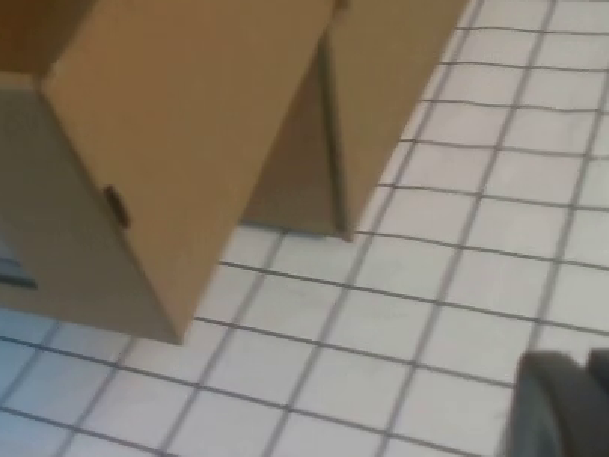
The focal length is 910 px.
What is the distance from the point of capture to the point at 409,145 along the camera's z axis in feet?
1.75

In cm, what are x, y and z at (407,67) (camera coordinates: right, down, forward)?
(5.7, -9.1, 52.1)

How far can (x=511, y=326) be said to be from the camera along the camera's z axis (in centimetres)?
43.3

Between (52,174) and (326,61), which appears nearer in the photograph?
(52,174)

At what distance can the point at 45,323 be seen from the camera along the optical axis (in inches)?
18.75

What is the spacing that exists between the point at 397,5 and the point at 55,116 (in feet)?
0.95

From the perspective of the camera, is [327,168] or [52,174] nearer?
[52,174]

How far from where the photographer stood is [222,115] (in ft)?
1.02

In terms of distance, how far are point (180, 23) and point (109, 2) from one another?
0.129 feet

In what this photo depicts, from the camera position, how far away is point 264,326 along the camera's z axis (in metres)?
0.45

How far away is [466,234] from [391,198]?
0.161 feet

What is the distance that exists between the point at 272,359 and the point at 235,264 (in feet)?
0.23

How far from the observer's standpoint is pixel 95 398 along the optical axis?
0.44 m

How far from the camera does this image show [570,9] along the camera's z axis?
23.63 inches

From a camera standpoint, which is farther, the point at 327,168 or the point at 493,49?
the point at 493,49

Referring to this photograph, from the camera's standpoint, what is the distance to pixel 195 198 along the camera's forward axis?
0.30 m

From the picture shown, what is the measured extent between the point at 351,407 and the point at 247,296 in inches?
3.51

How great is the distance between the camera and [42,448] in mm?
420

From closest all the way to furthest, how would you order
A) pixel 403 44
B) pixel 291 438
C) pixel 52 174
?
pixel 52 174 → pixel 291 438 → pixel 403 44

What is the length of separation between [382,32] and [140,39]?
0.763 ft

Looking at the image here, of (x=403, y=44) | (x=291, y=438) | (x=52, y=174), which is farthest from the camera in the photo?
(x=403, y=44)

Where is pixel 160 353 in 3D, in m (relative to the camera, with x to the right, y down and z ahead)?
(-0.072, 0.063, 0.451)

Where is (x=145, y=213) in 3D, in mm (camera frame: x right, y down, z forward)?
(-48, -5, 273)
